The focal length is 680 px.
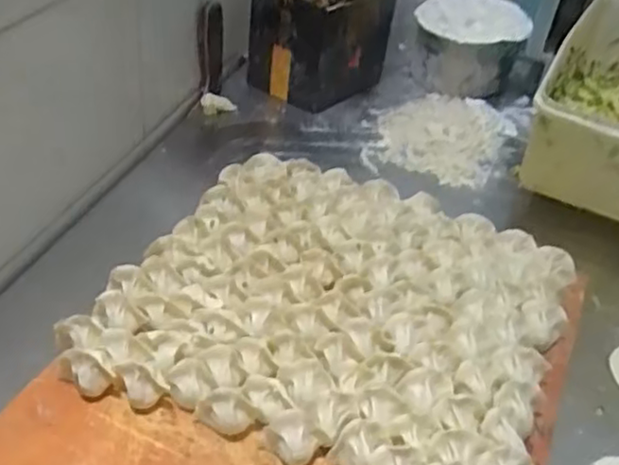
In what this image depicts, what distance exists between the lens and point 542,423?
52.5cm

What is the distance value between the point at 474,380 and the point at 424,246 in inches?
5.82

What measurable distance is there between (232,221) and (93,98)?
0.744ft

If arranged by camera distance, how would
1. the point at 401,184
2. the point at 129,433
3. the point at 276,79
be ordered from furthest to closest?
the point at 276,79 → the point at 401,184 → the point at 129,433

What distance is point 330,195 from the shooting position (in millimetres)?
669

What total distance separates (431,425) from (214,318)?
184 mm

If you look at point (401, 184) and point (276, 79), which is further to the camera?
point (276, 79)

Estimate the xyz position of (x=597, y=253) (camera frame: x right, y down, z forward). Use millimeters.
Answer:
(322, 26, 806)

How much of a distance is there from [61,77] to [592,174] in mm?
507

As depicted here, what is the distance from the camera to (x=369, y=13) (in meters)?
0.870

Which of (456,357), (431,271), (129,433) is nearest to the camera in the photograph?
(129,433)

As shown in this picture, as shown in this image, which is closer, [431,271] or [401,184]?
[431,271]

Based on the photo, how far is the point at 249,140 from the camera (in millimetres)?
810

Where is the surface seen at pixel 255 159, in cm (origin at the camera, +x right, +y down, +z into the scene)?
(-5.7, -7.5, 70.6)

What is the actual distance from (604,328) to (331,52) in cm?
45.5

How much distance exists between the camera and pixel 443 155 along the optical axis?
2.672ft

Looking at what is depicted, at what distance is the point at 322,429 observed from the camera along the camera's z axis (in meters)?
0.464

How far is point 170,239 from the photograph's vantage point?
59.5 cm

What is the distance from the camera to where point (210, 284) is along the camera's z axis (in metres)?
0.564

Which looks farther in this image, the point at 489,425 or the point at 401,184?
the point at 401,184

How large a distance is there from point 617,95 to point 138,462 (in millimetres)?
687

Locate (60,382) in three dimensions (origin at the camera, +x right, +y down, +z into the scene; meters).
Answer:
(-0.189, 0.114, 0.497)

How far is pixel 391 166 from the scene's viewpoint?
0.798 metres
